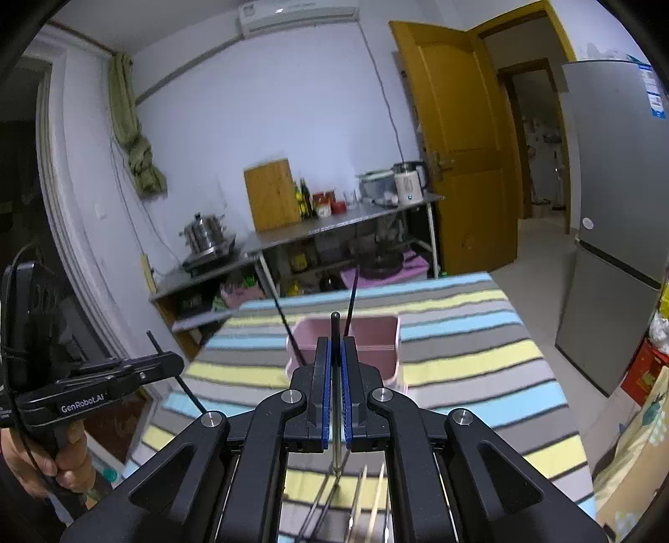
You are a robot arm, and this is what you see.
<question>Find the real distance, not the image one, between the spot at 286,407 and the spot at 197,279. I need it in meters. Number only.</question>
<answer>1.40</answer>
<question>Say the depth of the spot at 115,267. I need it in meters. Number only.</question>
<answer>1.00</answer>
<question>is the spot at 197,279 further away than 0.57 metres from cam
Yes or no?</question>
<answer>yes</answer>
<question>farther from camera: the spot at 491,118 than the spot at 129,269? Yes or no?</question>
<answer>yes</answer>
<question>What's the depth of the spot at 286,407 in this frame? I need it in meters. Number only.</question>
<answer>0.07</answer>
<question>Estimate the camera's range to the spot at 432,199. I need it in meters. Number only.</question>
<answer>1.34</answer>
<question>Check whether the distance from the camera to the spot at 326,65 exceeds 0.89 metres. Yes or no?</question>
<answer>yes</answer>
